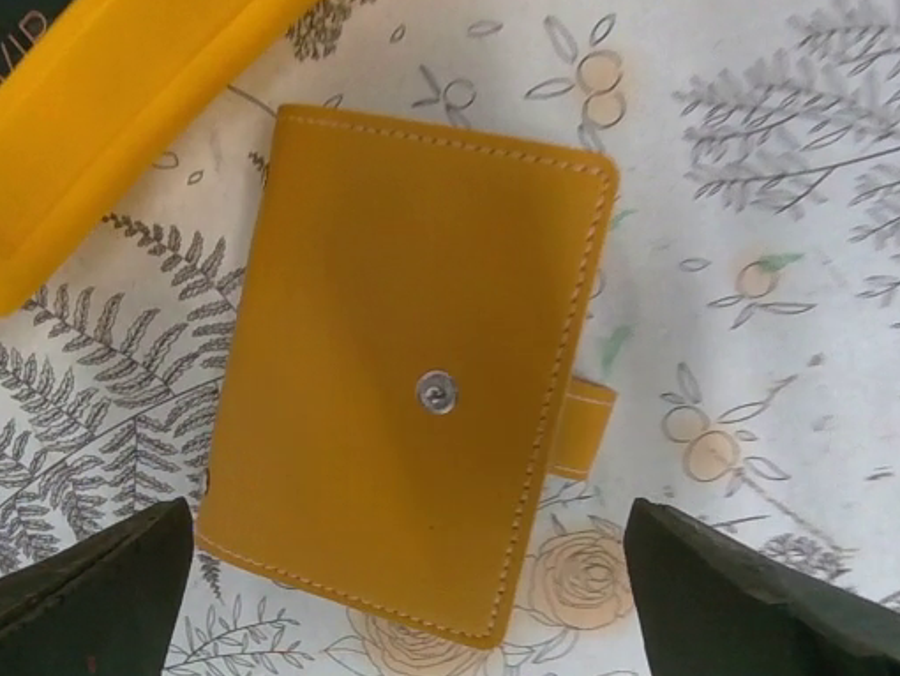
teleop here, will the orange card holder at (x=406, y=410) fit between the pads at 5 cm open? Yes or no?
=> no
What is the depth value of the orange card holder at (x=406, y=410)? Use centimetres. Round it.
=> 16 cm
